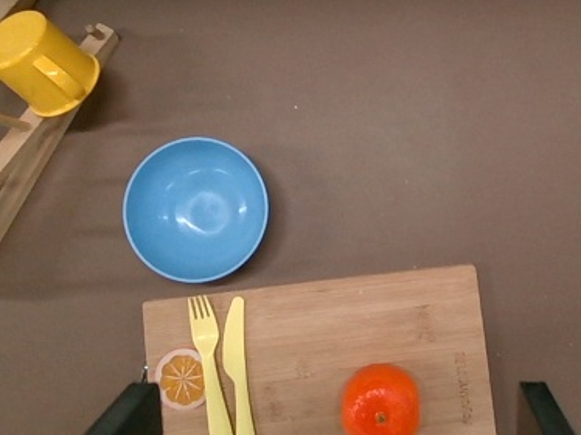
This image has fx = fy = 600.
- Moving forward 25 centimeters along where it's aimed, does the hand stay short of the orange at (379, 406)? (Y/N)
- Y
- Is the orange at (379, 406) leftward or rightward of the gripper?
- Right
